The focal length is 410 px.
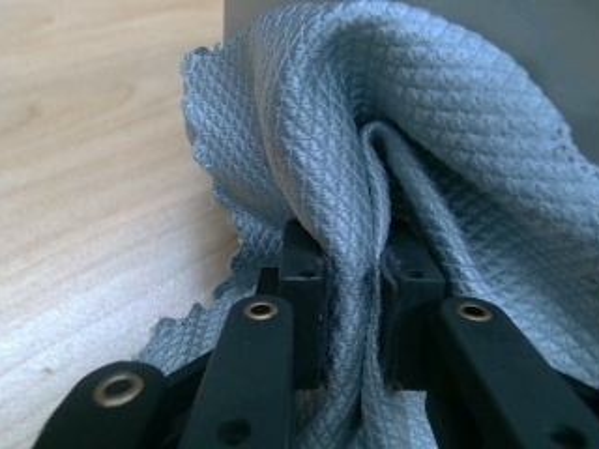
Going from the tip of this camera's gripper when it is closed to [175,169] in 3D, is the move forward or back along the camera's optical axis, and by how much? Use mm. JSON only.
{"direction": "forward", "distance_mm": 64}

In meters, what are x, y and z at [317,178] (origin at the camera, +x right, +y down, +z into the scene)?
(0.004, -0.010, 0.084)

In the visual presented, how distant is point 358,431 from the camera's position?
0.279 feet

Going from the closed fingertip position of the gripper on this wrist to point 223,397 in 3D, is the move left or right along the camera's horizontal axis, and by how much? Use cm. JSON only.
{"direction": "left", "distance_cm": 2.1}

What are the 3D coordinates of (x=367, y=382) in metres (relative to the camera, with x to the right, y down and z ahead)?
(0.014, 0.032, 0.083)

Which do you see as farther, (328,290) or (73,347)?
(73,347)

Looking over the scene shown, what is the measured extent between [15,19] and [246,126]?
17.9cm

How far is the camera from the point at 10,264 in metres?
0.14

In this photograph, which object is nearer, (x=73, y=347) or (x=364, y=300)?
(x=364, y=300)

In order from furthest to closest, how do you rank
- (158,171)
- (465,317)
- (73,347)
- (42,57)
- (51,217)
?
(42,57) → (158,171) → (51,217) → (73,347) → (465,317)

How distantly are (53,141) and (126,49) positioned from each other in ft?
0.23

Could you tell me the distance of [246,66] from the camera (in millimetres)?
104

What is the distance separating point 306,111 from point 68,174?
12.5 centimetres

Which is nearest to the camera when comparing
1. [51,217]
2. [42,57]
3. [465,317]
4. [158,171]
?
[465,317]

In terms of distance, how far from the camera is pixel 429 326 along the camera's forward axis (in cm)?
7.5

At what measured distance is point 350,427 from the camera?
0.08m

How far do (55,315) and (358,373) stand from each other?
0.11 metres

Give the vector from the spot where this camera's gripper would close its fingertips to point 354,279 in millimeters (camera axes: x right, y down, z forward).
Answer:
(0, 5, -28)

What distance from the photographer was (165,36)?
221 millimetres

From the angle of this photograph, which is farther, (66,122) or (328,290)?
(66,122)

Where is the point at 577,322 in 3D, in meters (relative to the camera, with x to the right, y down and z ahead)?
(0.059, 0.021, 0.085)

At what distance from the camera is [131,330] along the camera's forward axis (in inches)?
5.47

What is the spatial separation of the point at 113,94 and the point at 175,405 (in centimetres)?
17.2

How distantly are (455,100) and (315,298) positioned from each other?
0.05m

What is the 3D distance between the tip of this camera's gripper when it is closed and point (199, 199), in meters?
0.08

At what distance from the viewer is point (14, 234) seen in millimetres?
148

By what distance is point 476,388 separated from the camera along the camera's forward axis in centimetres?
5.6
